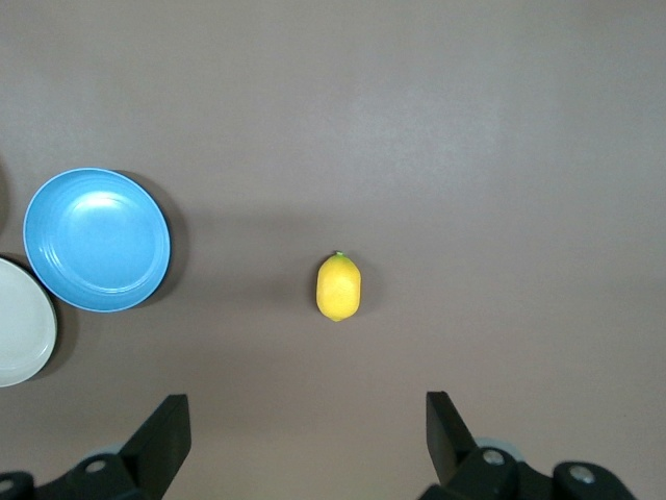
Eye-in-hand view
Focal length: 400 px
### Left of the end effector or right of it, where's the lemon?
It's right for the lemon.

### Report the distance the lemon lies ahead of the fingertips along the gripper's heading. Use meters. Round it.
About 0.34 metres.

